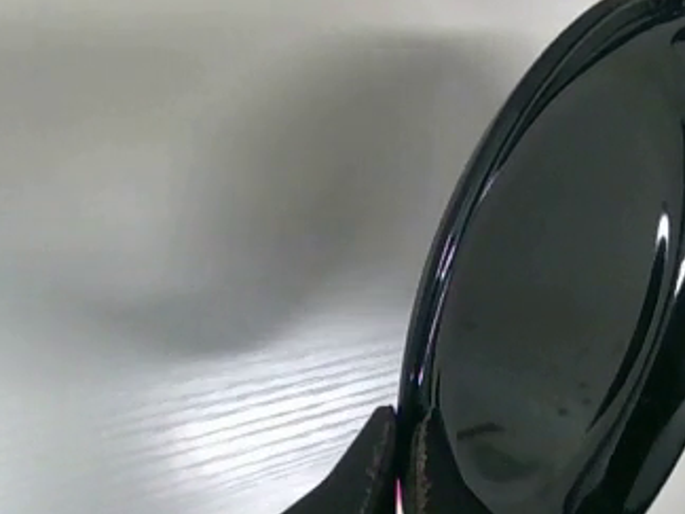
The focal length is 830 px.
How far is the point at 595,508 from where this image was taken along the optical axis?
0.202 metres

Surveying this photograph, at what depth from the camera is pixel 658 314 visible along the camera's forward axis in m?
0.208

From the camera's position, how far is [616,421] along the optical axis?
0.204m

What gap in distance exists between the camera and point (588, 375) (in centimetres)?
19.3

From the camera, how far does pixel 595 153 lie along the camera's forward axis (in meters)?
0.174

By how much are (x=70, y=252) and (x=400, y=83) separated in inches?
4.78

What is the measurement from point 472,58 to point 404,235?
0.227 feet

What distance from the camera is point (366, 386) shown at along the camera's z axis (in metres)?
0.297

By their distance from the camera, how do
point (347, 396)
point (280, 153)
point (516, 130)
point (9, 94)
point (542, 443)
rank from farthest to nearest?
point (347, 396) > point (280, 153) > point (9, 94) > point (542, 443) > point (516, 130)

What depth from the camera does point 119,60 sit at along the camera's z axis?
0.782 feet

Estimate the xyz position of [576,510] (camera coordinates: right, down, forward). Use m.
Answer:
(0.058, 0.063, 0.197)

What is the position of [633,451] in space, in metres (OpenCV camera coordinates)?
(0.077, 0.051, 0.209)

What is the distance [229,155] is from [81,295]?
59 millimetres

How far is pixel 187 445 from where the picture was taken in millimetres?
262

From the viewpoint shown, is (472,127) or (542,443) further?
(472,127)

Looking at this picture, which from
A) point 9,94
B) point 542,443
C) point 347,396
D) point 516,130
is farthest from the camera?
point 347,396

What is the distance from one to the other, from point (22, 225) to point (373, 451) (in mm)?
148

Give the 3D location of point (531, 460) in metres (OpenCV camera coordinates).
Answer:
(0.043, 0.047, 0.184)

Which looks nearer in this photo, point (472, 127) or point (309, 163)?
point (309, 163)

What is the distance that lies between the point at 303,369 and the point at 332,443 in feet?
0.102

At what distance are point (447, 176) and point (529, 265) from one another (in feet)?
0.454

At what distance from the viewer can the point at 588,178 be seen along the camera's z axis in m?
0.175

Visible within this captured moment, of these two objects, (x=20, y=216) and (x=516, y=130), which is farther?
(x=20, y=216)
